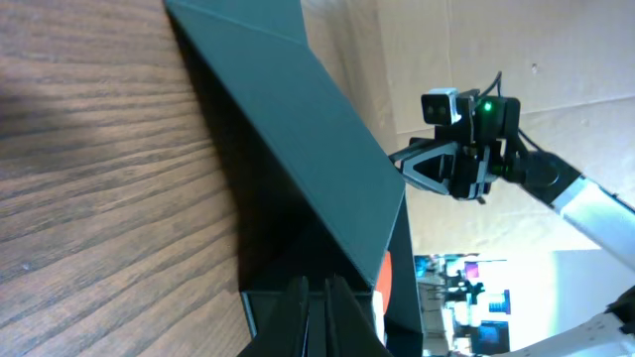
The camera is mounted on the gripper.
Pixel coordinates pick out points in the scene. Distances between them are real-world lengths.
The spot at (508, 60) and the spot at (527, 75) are sixty-one millimetres apart.
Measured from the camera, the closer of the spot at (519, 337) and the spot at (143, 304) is the spot at (143, 304).
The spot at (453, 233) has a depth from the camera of one thousand nine millimetres.
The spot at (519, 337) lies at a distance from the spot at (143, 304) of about three thousand six hundred twenty-eight millimetres.
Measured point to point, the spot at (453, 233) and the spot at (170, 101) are one thousand four millimetres apart.
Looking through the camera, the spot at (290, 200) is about two hundred seventy-three millimetres away.
